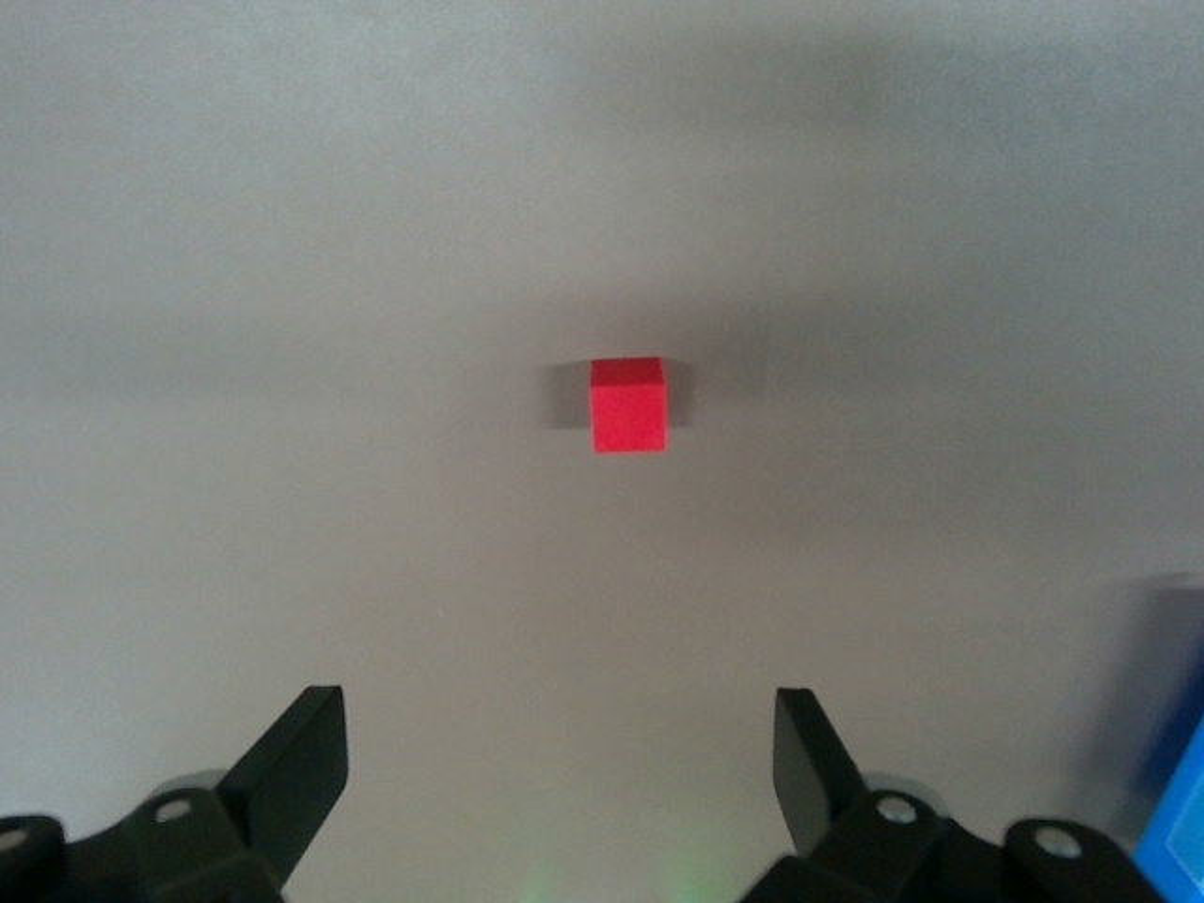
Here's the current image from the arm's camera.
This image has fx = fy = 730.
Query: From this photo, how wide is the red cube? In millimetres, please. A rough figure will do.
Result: I'd say 35 mm.
